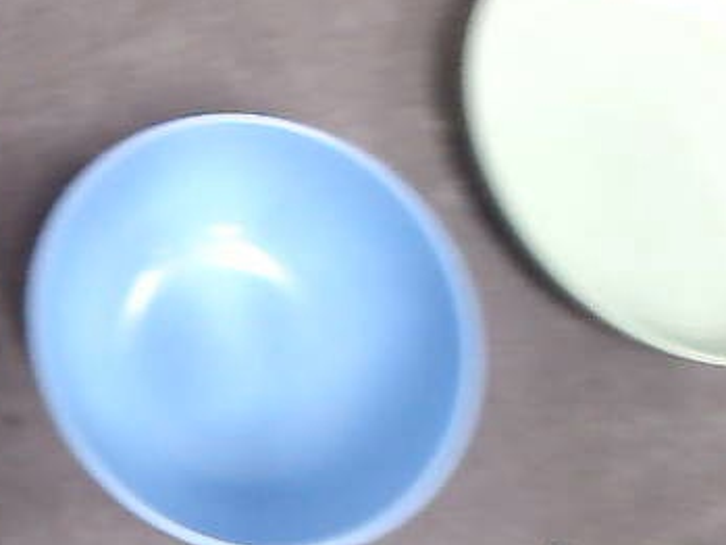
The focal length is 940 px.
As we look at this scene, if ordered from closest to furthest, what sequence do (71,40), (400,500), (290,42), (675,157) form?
1. (400,500)
2. (71,40)
3. (290,42)
4. (675,157)

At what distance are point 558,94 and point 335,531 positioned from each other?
0.739 ft

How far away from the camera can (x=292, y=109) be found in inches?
14.64

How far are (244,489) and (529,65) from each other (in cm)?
22.0

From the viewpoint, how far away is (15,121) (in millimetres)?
330

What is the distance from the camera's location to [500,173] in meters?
0.371

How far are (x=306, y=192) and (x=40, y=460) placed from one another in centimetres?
12.5

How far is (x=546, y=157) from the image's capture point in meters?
0.399

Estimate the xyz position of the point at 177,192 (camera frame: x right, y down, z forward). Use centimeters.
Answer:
(-6.1, -2.6, 31.0)

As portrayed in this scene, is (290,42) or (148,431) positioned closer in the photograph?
(148,431)

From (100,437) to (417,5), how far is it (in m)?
0.234

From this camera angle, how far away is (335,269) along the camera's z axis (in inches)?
13.08

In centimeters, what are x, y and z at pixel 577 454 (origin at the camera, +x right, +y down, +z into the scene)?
(8.2, 7.0, 36.4)

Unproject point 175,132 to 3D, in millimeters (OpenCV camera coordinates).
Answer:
(-58, -43, 292)

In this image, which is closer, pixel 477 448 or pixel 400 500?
pixel 400 500

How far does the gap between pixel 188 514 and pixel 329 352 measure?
0.285 feet

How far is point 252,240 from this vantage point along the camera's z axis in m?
0.331

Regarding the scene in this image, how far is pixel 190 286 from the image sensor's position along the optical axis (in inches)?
12.71

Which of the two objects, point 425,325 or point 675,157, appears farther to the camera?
point 675,157

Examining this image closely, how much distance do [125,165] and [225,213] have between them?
0.157 ft

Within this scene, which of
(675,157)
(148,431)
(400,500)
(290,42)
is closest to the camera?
(400,500)

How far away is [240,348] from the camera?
32.3 centimetres

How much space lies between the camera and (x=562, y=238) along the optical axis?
388 millimetres
